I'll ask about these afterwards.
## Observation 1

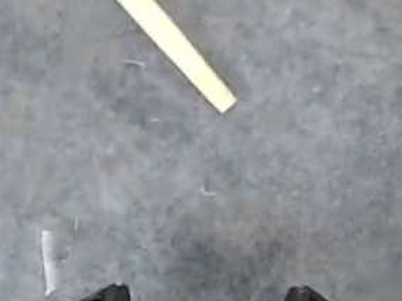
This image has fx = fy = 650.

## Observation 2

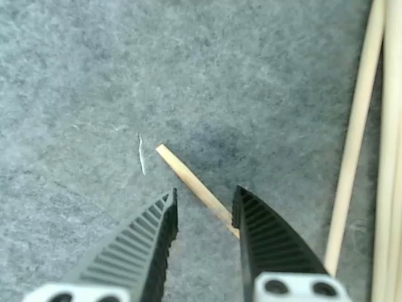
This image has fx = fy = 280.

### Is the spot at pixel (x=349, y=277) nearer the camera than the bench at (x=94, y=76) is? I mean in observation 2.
No

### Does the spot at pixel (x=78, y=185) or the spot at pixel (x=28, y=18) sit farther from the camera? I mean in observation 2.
The spot at pixel (x=78, y=185)

